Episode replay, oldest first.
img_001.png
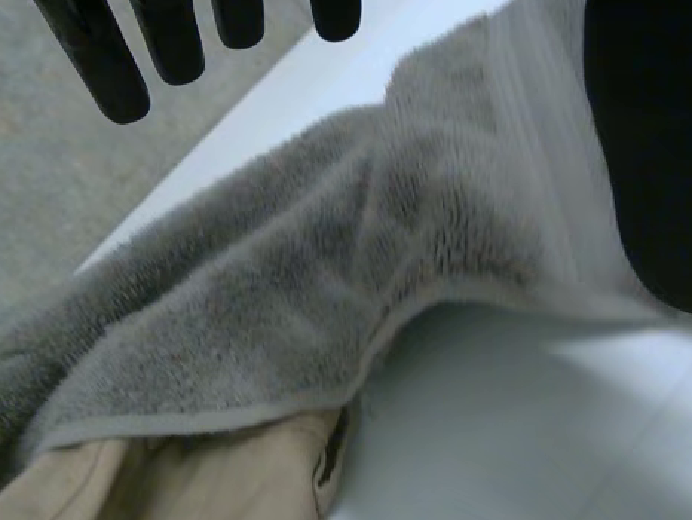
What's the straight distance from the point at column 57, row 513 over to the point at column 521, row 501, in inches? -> 5
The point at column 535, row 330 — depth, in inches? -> 8
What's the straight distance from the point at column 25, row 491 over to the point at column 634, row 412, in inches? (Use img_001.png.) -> 7
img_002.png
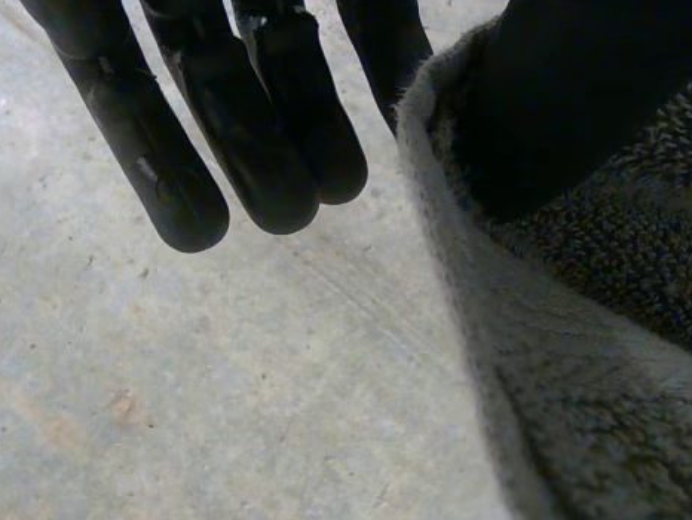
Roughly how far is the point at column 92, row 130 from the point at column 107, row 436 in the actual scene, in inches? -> 13
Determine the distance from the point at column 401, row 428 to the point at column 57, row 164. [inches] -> 19
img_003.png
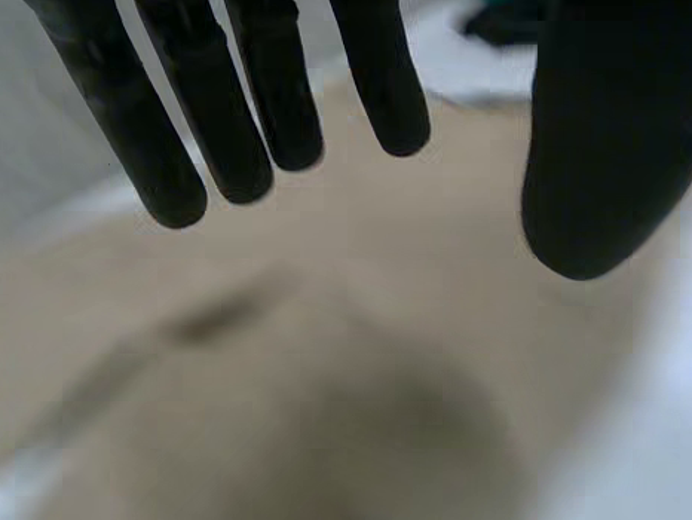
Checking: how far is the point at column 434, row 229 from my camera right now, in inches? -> 15
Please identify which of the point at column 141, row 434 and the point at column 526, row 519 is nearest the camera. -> point at column 526, row 519
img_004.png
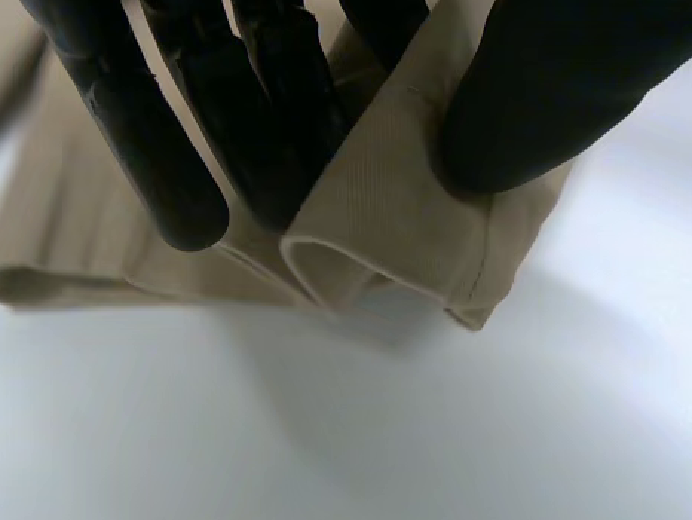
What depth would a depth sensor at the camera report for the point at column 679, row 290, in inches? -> 8
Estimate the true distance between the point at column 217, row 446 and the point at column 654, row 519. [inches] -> 6
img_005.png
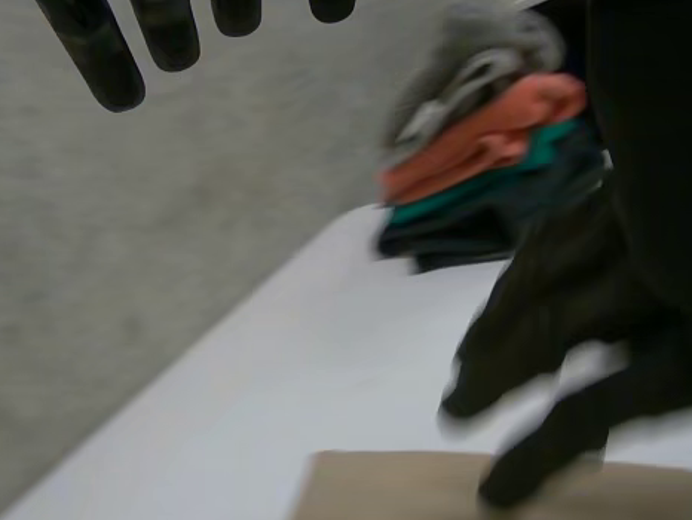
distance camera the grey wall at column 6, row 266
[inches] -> 24
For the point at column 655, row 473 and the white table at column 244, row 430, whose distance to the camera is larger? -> white table at column 244, row 430
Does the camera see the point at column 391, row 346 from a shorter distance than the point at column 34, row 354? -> yep
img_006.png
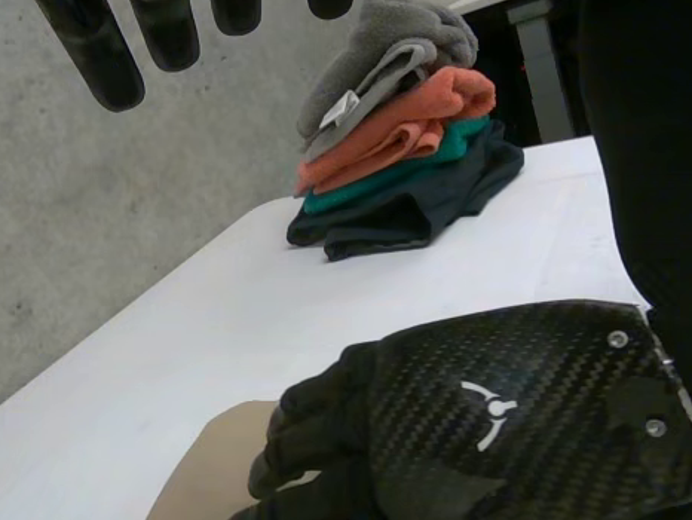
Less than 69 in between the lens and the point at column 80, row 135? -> yep
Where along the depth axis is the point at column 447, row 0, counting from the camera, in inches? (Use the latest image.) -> 73
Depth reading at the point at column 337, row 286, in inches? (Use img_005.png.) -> 29
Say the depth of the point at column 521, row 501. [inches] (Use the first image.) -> 6
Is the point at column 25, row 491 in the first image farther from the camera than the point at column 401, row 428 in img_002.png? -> nope
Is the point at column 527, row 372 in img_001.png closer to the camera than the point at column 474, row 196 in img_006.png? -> yep
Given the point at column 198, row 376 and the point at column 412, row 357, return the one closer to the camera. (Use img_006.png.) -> point at column 412, row 357
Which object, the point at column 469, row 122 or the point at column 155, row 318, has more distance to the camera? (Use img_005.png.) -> point at column 155, row 318
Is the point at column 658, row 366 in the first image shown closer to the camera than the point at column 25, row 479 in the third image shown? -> yep
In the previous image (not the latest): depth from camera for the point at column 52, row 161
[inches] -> 26
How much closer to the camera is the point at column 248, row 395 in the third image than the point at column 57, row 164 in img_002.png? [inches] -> 14
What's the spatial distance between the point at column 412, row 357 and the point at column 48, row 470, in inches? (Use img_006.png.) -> 16
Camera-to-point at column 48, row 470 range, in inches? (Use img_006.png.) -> 18
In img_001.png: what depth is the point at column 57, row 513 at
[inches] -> 7
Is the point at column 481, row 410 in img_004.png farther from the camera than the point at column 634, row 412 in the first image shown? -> yep
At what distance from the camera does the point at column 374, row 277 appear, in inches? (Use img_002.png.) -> 26
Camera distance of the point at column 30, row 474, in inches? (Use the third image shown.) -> 12
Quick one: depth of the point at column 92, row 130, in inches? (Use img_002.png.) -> 26
